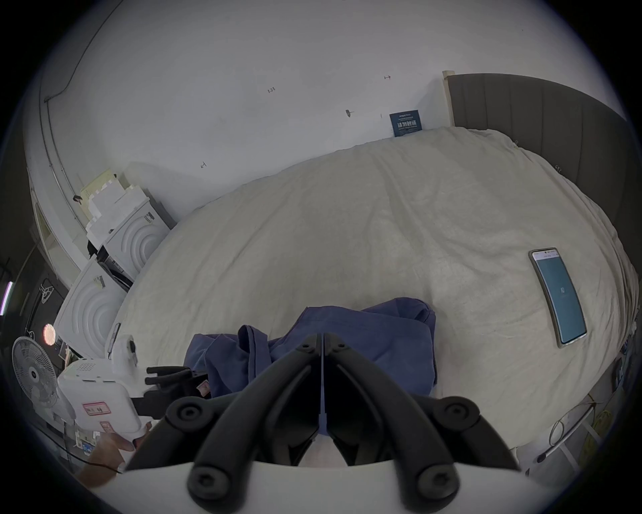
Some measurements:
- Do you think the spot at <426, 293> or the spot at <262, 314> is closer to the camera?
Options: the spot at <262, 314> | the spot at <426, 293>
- the spot at <426, 293>
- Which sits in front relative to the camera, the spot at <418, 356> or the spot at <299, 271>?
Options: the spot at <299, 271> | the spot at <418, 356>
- the spot at <418, 356>
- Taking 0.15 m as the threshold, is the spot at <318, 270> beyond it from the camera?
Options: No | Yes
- Yes
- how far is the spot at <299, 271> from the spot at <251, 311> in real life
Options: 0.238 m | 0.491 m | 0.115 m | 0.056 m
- 0.115 m
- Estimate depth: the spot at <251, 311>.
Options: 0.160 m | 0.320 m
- 0.320 m
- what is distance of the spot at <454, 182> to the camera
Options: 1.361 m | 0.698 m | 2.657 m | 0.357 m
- 0.357 m
